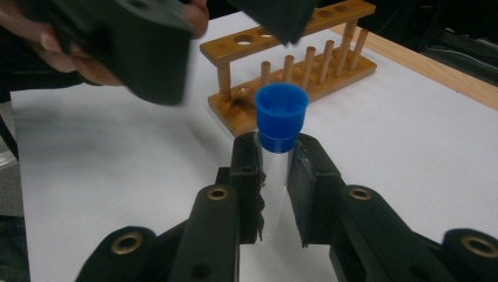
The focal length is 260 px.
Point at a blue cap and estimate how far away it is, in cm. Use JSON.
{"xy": [281, 99], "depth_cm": 6.9}
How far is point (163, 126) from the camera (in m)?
0.304
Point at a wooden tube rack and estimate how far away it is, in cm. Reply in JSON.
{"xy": [233, 102], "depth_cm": 30.9}
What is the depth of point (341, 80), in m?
0.339
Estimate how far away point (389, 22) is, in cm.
136.2
